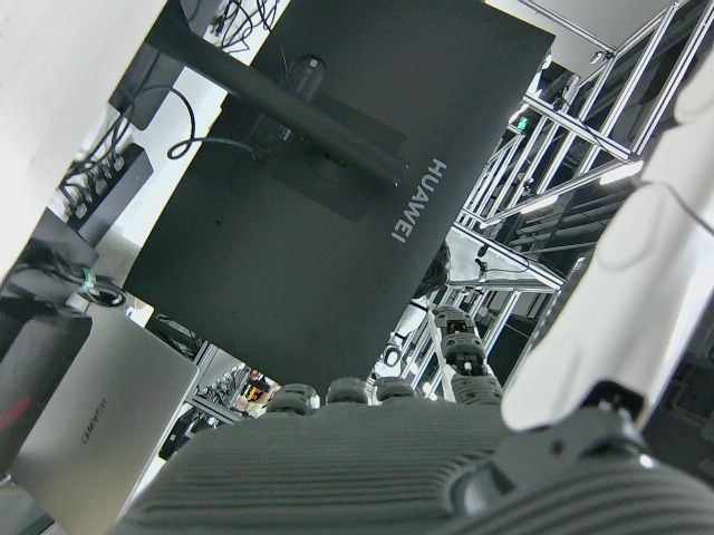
**Question:** The spot at [35, 26] from the spot at [154, 298], distance?
Options: 0.341 metres | 0.209 metres
**Answer:** 0.341 metres

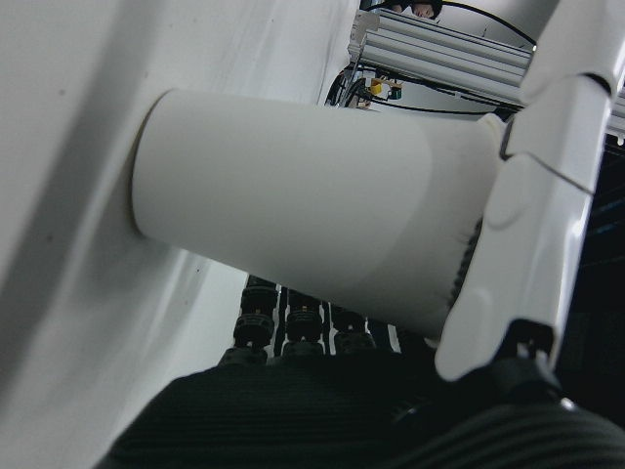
**Question:** The spot at [238, 222] from the spot at [539, 364], distance?
Options: 0.092 metres | 0.145 metres | 0.228 metres
**Answer:** 0.092 metres

